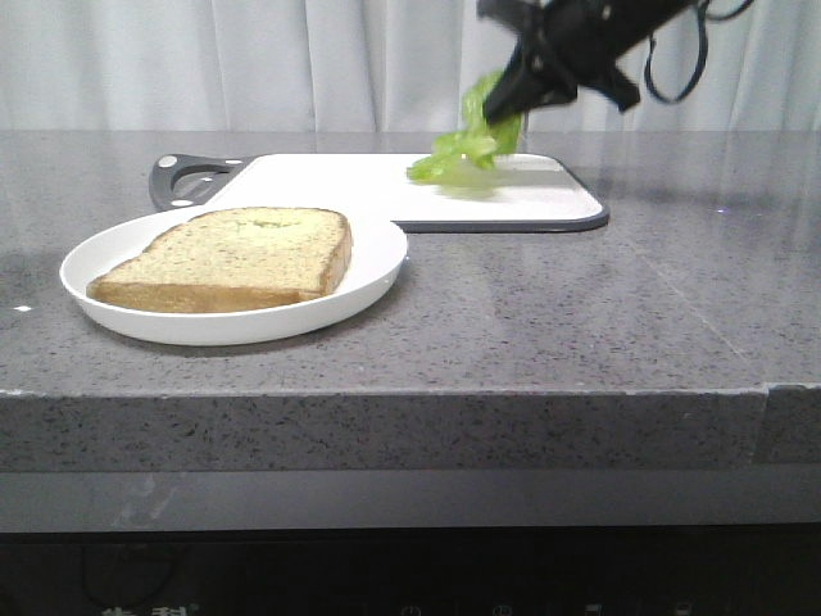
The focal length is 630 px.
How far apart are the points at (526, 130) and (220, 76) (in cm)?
48.3
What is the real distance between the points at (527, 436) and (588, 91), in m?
0.307
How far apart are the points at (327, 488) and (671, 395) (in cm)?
16.0
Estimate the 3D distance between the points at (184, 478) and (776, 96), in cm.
87.4
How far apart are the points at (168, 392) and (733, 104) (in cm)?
85.0
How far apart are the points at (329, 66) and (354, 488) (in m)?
0.643
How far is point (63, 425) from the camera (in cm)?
26.2
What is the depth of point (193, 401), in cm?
25.8
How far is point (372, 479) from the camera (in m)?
0.299
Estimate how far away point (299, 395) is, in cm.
25.8
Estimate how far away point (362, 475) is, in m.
0.298
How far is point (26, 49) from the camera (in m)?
0.810
